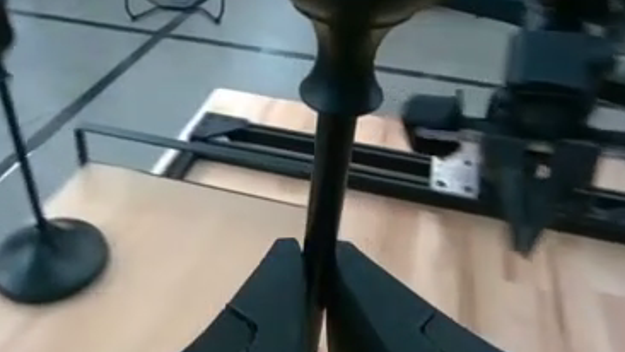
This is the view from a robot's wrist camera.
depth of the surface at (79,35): 282.8 centimeters
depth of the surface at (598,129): 36.2 centimeters
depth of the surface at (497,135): 38.6 centimeters
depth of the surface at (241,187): 63.0 centimeters
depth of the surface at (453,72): 298.8 centimeters
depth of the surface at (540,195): 37.9 centimeters
